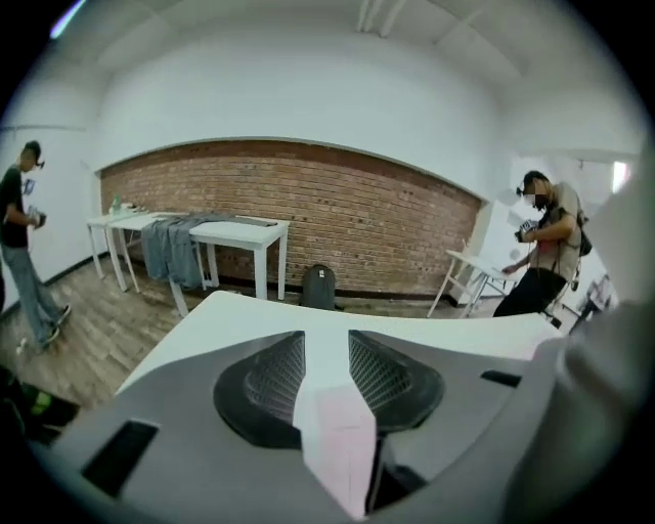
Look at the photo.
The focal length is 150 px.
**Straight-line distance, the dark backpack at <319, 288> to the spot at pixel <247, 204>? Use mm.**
about 996 mm

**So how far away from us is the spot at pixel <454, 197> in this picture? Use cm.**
about 130.7 cm

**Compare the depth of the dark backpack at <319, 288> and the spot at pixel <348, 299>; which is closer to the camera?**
the dark backpack at <319, 288>

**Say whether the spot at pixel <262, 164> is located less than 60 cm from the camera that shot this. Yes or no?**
no

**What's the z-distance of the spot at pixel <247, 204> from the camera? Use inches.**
about 48.7 in

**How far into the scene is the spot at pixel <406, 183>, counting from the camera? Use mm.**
about 1259 mm

